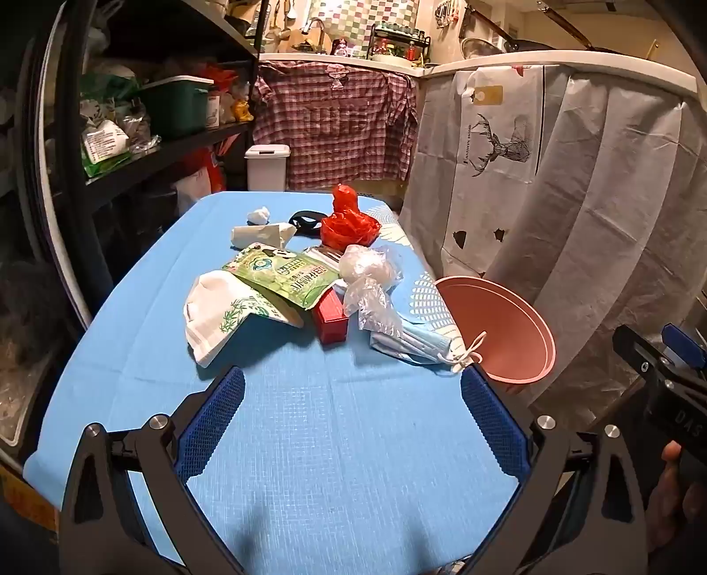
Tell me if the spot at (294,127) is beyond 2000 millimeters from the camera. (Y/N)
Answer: N
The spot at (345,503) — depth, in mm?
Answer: approx. 150 millimeters
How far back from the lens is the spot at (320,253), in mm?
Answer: approx. 379 millimeters
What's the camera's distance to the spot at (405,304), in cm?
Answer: approx. 34.8 centimeters
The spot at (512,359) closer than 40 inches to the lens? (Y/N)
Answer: Y
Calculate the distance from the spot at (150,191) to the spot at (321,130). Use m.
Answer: approx. 0.887 meters
